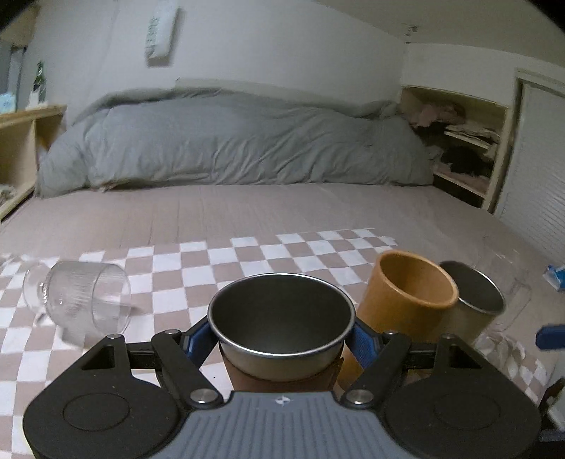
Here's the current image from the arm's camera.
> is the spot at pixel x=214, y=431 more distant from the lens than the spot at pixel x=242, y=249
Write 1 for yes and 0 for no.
0
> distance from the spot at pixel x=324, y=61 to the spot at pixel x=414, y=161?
~747 mm.
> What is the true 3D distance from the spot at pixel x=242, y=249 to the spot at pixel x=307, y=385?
~295 mm.
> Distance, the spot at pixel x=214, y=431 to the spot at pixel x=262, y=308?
~111 mm.
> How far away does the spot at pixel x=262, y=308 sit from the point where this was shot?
~158 mm.
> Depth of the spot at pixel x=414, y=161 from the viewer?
~1239 mm.
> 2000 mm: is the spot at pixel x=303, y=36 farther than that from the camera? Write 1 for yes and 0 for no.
0
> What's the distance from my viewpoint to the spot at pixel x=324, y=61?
~1148 mm.
